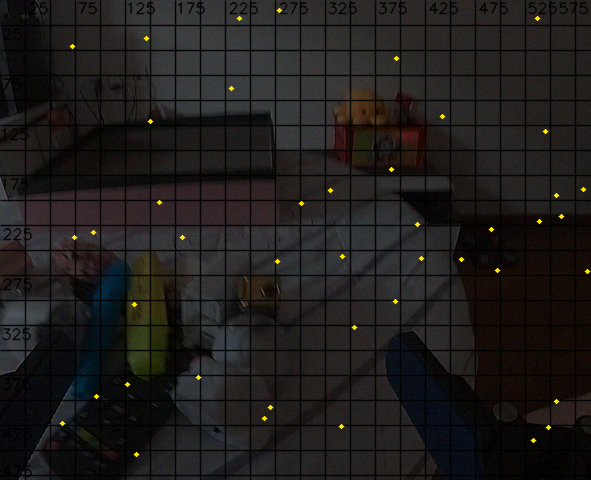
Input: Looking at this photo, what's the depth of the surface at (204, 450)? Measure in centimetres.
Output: 15.7 centimeters
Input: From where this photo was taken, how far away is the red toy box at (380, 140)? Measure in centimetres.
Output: 126.9 centimeters
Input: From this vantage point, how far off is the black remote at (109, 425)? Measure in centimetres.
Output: 15.4 centimeters
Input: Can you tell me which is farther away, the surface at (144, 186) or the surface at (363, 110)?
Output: the surface at (363, 110)
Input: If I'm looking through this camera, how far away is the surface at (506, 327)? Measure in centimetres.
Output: 116.9 centimeters
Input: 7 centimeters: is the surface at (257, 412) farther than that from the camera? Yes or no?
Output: yes
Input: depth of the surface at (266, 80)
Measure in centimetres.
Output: 132.4 centimeters
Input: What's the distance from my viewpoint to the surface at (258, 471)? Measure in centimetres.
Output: 15.0 centimeters
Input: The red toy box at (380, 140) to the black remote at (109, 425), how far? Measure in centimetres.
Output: 126.7 centimeters
